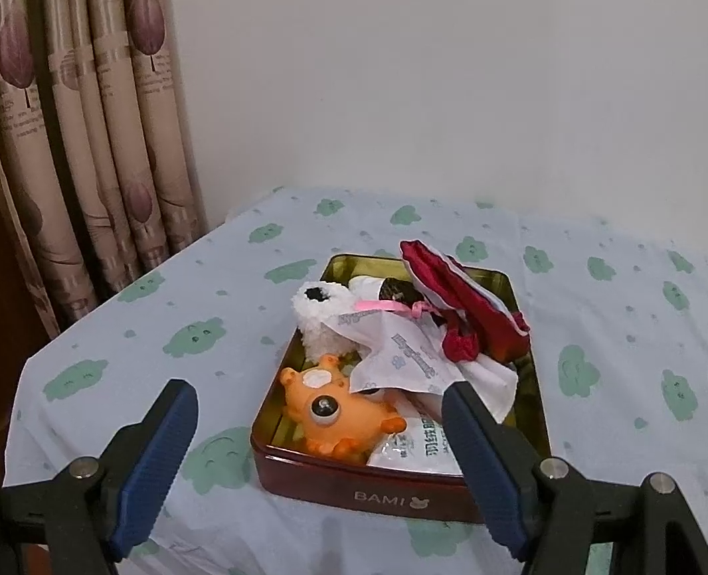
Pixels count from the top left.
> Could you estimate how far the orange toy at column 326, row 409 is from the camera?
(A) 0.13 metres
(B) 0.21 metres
B
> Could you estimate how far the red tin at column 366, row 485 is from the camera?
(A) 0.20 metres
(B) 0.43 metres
A
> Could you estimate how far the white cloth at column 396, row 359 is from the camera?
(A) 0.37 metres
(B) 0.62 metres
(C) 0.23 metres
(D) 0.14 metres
C
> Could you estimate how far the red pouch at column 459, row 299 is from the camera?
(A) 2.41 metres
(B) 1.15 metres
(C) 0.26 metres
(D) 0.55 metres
C
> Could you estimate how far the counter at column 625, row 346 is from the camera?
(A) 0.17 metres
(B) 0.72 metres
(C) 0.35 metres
C
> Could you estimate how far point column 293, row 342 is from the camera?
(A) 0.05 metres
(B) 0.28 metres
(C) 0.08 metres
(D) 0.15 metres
B
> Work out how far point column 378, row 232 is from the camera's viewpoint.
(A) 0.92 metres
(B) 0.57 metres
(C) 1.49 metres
B
